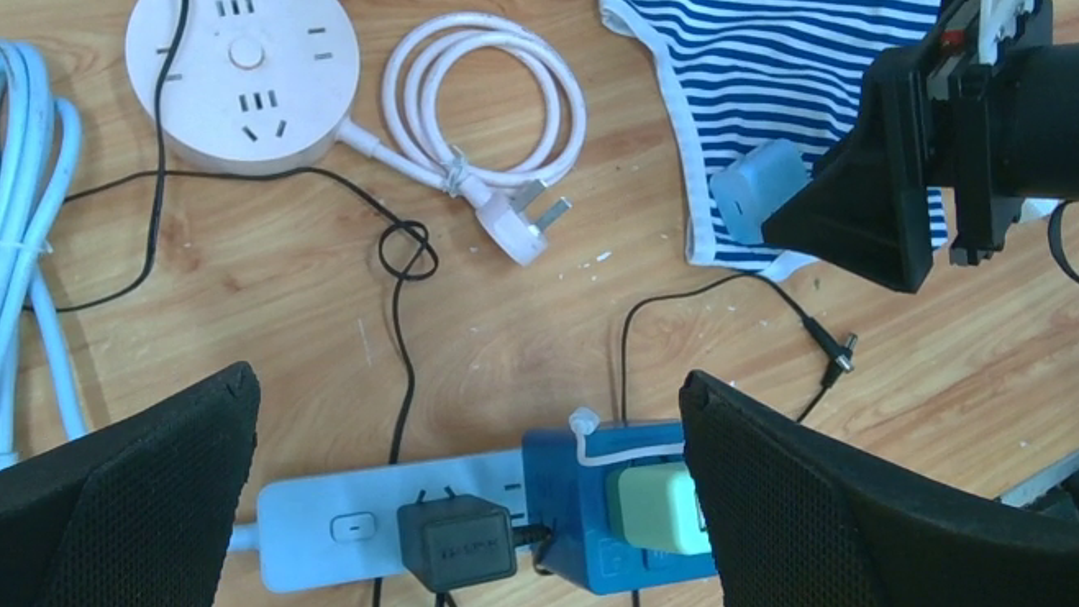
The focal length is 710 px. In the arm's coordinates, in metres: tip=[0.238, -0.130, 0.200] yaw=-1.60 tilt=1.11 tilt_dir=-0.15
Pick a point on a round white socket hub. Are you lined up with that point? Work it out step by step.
Round white socket hub: at (259, 89)
Where the gripper would land, going straight down: (371, 413)
Error right in the picture ~ -0.060 m
Error up in the picture ~ 0.138 m
Picture right, in the arm's axes = (cos(yaw), sin(yaw)) = (cos(-1.60), sin(-1.60)) = (-0.029, -1.000)
Picture up, in the arm's axes = (-sin(yaw), cos(yaw)) = (1.000, -0.029)
Move = error right * picture right + error up * picture up = -0.060 * (-0.029, -1.000) + 0.138 * (1.000, -0.029) = (0.140, 0.056) m
Target = tip + move = (0.238, -0.130) + (0.140, 0.056) = (0.378, -0.074) m
Length of the move = sqrt(0.140**2 + 0.056**2) = 0.151 m
Lined up (within 0.02 m)? 0.151 >= 0.02, so no
